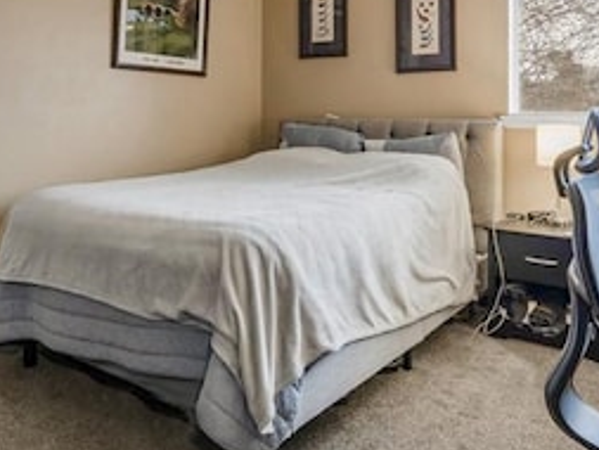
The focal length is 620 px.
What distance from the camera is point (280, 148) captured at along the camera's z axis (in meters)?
4.58

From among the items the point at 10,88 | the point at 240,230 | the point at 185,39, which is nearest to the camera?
the point at 240,230

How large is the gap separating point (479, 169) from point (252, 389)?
2171mm

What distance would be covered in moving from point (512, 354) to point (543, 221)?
773mm

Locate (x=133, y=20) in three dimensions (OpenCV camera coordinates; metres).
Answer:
(-1.05, -1.32, 3.89)

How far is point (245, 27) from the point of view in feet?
15.6

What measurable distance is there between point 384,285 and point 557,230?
118 centimetres

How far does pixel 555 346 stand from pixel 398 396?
3.32 ft

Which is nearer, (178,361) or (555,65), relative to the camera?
(178,361)

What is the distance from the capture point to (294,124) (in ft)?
14.4

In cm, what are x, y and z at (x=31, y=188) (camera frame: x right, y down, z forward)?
(-146, -24, 362)

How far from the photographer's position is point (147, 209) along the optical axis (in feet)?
8.63

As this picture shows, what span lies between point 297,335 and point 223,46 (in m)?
2.98

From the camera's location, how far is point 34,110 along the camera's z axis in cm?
355

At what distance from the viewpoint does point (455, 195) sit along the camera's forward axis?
3.40 meters

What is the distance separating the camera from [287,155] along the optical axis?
4.05 meters

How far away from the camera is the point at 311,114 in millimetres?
4676

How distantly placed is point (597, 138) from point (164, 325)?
5.25 feet

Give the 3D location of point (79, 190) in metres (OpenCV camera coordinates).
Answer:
(-1.03, -0.19, 3.08)

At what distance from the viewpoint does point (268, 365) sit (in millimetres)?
2151

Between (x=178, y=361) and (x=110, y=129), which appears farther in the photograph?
(x=110, y=129)

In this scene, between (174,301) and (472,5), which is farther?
(472,5)

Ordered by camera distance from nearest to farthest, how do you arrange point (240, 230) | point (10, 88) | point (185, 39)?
1. point (240, 230)
2. point (10, 88)
3. point (185, 39)
